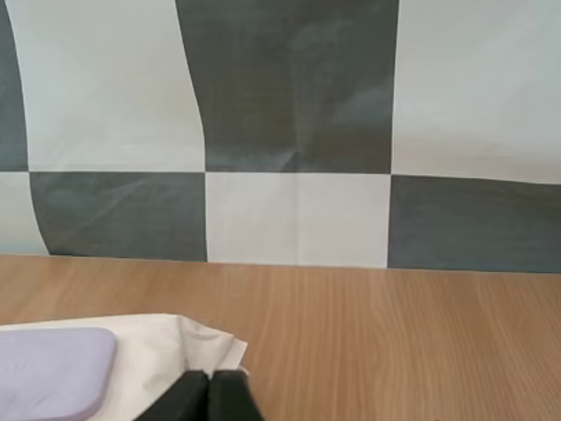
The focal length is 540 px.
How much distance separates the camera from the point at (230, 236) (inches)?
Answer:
The point at (230, 236) has a depth from the camera of 18.6 inches.
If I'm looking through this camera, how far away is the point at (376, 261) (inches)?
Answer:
From the viewpoint of this photo, the point at (376, 261) is 18.3 inches away.
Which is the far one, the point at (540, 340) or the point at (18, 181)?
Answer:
From the camera's viewpoint, the farther of the point at (540, 340) and the point at (18, 181) is the point at (18, 181).
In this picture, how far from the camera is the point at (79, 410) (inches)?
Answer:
The distance from the camera to the point at (79, 410) is 8.3 inches.
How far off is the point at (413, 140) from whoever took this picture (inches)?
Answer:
The range from the camera to the point at (413, 140) is 16.5 inches.
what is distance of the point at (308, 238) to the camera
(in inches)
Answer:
The point at (308, 238) appears at a camera distance of 18.3 inches.
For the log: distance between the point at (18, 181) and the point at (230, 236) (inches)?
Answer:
The vector from the point at (18, 181) to the point at (230, 236) has a length of 7.7 inches.
